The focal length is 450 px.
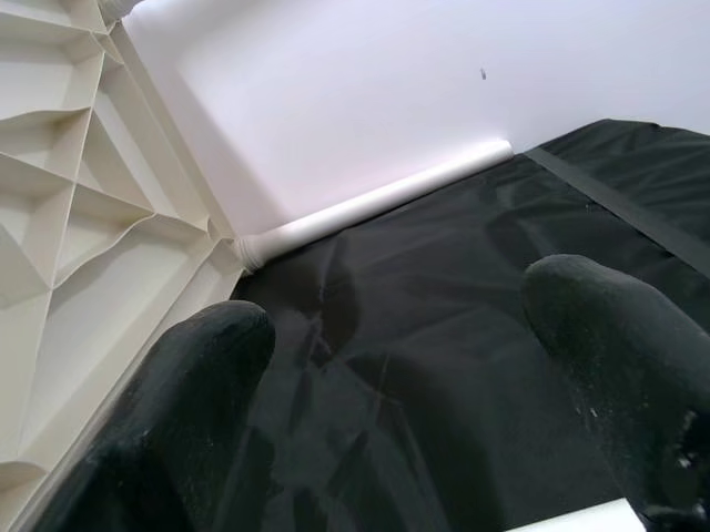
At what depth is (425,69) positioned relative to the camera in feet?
1.783

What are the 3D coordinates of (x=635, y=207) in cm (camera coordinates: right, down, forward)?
(22.1, -4.0, 34.8)

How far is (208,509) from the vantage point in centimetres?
7.0

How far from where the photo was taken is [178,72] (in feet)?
1.790

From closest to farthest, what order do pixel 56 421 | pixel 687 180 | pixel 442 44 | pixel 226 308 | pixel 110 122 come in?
pixel 226 308
pixel 56 421
pixel 687 180
pixel 110 122
pixel 442 44

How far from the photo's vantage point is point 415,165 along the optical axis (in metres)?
0.586

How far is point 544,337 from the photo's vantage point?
3.64 inches

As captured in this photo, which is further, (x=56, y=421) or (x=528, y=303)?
(x=56, y=421)

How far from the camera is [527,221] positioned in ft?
1.307

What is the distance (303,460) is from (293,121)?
448 mm

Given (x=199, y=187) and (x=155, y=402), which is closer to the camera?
(x=155, y=402)

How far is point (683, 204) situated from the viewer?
12.81 inches

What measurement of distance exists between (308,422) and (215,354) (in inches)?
7.73

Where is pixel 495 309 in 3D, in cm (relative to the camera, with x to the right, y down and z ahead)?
(9.2, 3.4, 29.2)

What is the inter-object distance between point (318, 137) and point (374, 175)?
0.087 meters

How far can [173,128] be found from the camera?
54.7 centimetres

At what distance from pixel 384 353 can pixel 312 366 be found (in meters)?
0.053
